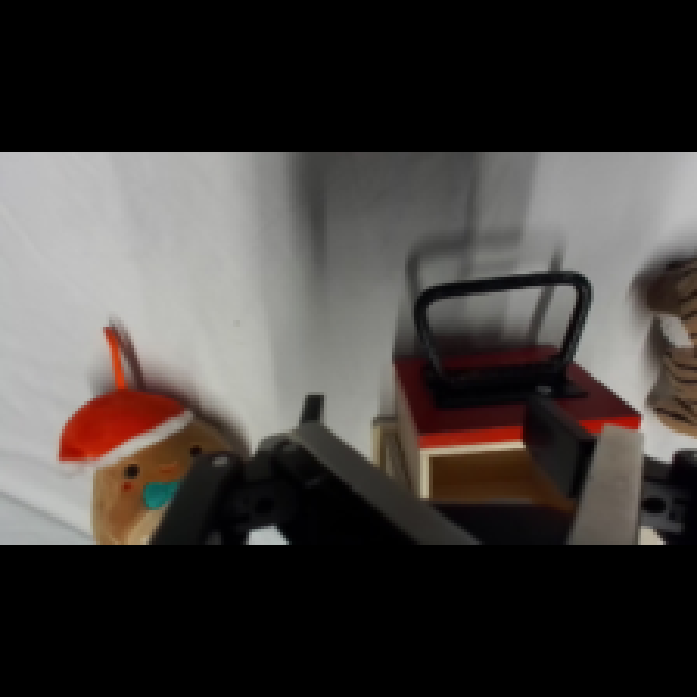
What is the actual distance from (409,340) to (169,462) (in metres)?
0.18

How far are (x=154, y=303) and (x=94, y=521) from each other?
0.15 meters

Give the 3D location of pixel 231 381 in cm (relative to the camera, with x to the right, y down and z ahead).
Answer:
(-9.0, 2.1, 28.7)

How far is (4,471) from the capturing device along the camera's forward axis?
0.32 m

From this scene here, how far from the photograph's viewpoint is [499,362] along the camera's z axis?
0.855 ft

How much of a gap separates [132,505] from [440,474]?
0.21 meters

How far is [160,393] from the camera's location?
0.29m

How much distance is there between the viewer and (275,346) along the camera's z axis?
27.5 centimetres

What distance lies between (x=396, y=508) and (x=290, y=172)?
0.21 metres

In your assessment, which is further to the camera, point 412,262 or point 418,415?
point 412,262

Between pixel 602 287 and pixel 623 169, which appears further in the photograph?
pixel 602 287

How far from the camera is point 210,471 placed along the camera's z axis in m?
0.10

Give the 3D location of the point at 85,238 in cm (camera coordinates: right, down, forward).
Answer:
(-16.5, -7.2, 23.5)

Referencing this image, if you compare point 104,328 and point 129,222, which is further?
point 104,328

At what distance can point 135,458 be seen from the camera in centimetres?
24.1

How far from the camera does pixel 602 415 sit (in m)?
0.20

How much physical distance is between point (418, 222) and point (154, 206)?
16.4 cm

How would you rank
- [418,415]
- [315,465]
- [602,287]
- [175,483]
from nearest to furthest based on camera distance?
[315,465] → [418,415] → [175,483] → [602,287]

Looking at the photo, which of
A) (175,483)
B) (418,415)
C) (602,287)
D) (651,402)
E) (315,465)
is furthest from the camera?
(651,402)

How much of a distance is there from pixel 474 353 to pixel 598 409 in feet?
0.31

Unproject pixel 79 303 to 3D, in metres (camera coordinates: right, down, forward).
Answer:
(-0.182, -0.034, 0.254)

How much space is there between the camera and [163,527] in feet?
0.26

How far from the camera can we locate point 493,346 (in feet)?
0.94
